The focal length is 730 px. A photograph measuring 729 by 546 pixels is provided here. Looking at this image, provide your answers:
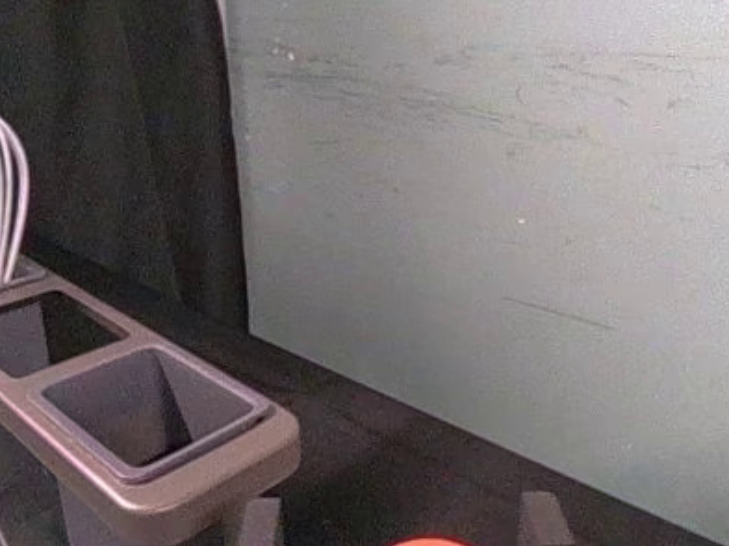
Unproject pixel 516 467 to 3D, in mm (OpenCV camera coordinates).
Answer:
(95, 121, 459)

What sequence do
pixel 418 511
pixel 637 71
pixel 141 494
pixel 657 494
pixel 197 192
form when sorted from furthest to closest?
pixel 197 192
pixel 657 494
pixel 637 71
pixel 418 511
pixel 141 494

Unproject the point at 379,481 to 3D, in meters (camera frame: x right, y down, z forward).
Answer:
(0.009, 0.126, 0.446)

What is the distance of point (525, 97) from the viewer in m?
0.717

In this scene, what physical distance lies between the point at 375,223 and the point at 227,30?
32.5 cm

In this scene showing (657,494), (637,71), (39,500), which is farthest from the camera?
(657,494)

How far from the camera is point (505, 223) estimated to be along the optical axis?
30.63 inches

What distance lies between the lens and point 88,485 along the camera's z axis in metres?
0.200

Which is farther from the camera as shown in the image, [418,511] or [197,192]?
[197,192]

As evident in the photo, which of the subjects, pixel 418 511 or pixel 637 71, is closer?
pixel 418 511

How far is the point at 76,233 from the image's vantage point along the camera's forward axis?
0.963 m

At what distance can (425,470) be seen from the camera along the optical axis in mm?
455

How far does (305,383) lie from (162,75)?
21.82 inches

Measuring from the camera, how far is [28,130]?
0.882m

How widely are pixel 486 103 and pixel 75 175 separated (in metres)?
0.538

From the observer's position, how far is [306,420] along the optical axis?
1.641ft

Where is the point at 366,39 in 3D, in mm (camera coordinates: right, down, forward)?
(2, -261, 811)

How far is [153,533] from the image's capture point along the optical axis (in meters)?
0.189

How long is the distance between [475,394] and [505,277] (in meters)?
0.164

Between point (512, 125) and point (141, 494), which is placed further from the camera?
point (512, 125)

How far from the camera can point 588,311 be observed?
2.463 feet

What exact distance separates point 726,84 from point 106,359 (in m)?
0.556

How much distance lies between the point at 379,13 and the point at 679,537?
59.6 cm
